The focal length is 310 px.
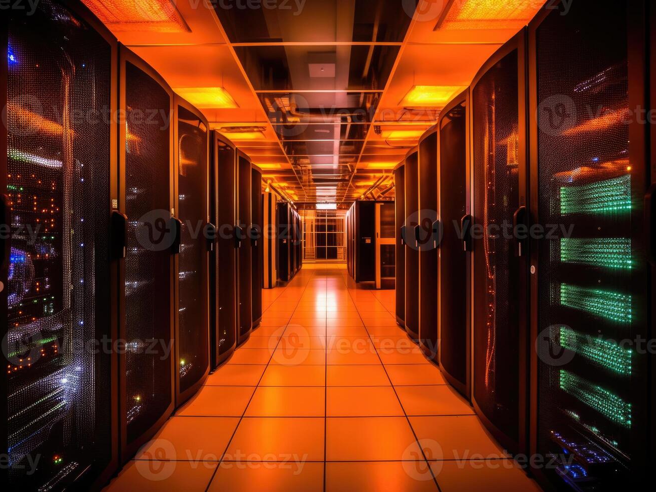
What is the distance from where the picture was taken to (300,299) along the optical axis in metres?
6.09

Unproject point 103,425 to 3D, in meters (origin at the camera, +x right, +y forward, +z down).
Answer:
(-0.99, 1.36, 0.79)

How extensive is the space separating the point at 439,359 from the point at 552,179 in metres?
1.77

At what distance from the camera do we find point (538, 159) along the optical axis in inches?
53.4

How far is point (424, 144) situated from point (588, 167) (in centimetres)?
184

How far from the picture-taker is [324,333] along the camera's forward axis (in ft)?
12.6

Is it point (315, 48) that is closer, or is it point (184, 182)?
point (184, 182)

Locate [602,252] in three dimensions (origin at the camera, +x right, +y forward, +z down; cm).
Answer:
(97, 112, 2)

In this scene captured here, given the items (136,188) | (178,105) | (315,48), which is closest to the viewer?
(136,188)

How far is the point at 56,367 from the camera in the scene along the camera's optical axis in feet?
3.84

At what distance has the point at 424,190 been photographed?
2.94 meters

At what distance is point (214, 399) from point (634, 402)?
221 cm

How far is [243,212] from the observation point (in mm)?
3467

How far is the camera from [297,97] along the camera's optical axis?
431 centimetres

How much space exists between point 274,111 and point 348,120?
115 centimetres

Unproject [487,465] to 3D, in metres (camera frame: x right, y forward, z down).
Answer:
(0.79, 1.56, 1.08)

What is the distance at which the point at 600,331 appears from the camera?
1136 millimetres

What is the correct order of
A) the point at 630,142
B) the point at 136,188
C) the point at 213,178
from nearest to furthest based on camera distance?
the point at 630,142
the point at 136,188
the point at 213,178

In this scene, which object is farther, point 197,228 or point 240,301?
point 240,301

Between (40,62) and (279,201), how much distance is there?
793 cm

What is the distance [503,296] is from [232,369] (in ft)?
7.33

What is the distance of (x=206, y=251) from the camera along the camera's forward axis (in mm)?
2500

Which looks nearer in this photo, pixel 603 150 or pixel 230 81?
pixel 603 150
